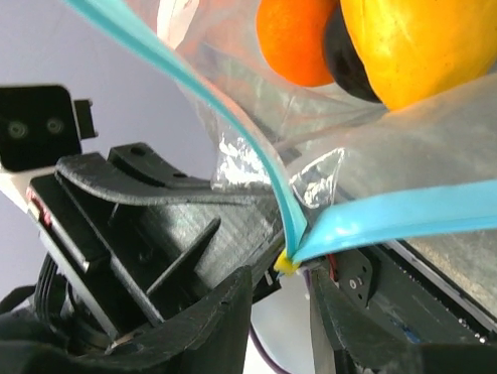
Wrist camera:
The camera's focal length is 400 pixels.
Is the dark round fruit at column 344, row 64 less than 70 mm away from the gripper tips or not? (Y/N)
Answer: N
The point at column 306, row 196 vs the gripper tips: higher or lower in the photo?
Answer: higher
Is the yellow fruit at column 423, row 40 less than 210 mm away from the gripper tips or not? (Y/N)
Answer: Y
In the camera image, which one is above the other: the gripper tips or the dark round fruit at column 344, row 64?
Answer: the dark round fruit at column 344, row 64
